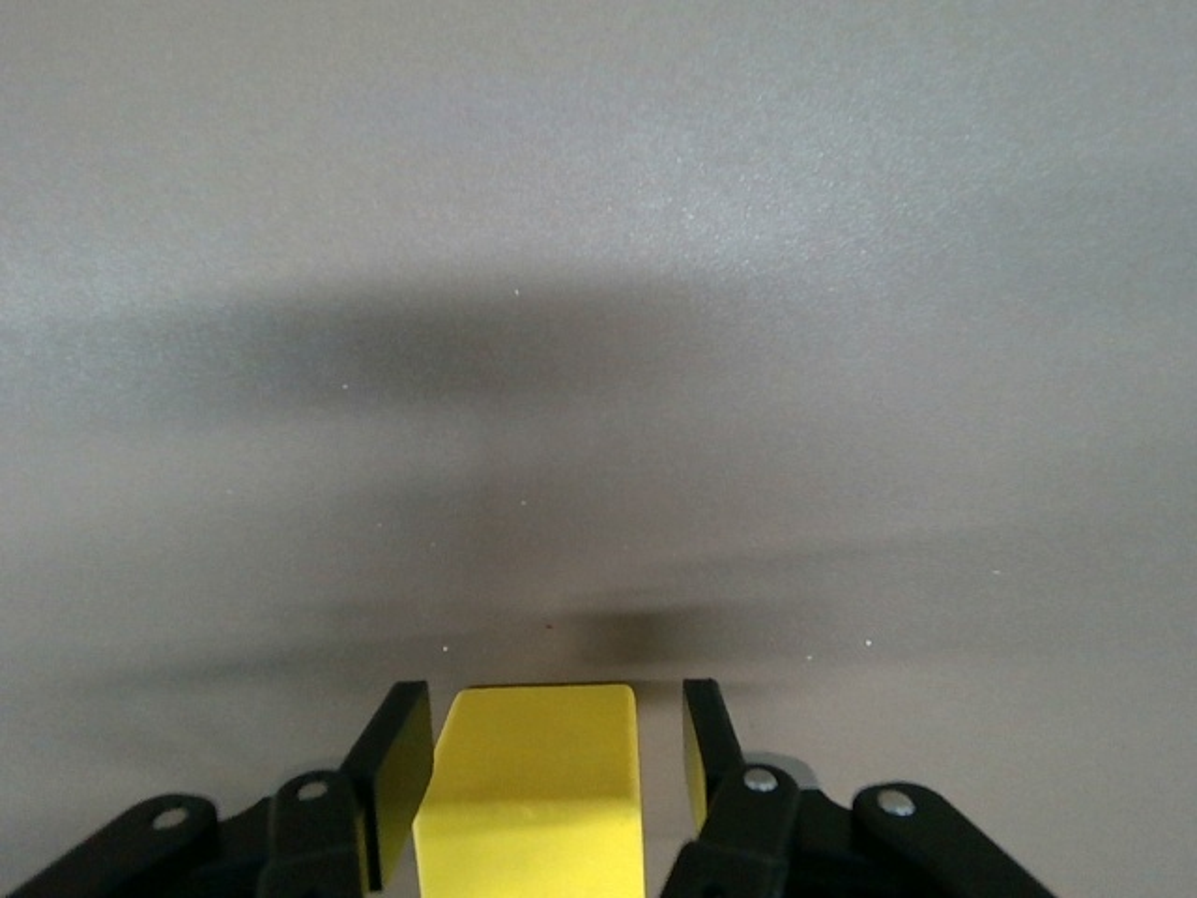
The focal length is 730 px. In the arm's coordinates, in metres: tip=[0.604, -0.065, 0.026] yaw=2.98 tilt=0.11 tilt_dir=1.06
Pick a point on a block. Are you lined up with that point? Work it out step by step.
Block: at (530, 786)
Spot straight below the gripper: (566, 646)
Gap right in the image ≈ -0.005 m
Gap up in the image ≈ -0.012 m
Image right, in the arm's axes = (cos(yaw), sin(yaw)) = (cos(2.98), sin(2.98)) = (-0.987, 0.161)
Image up, in the arm's axes = (-sin(yaw), cos(yaw)) = (-0.161, -0.987)
Move = gap right × image right + gap up × image up = -0.005 × (-0.987, 0.161) + (-0.012) × (-0.161, -0.987) = (0.007, 0.011) m
New position = tip + move = (0.604, -0.065) + (0.007, 0.011) = (0.611, -0.054) m
Distance to move = √(0.007² + 0.011²) = 0.013 m
Lined up (within 0.02 m)? 0.013 < 0.02, so yes
